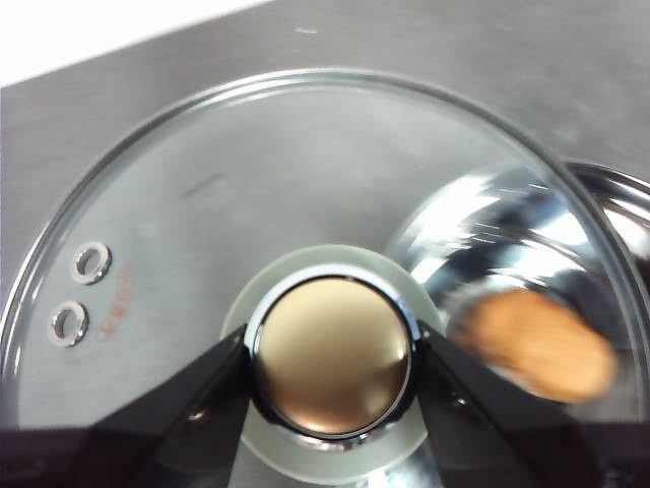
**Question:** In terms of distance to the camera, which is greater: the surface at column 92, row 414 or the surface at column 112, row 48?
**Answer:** surface at column 112, row 48

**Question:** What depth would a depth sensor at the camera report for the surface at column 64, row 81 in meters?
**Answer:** 0.482

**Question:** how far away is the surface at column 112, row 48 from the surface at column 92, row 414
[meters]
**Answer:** 0.366

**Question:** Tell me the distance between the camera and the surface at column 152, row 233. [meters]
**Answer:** 0.434

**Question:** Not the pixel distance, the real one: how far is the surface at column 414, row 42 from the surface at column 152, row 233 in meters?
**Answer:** 0.343

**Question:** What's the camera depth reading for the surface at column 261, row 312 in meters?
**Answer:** 0.113

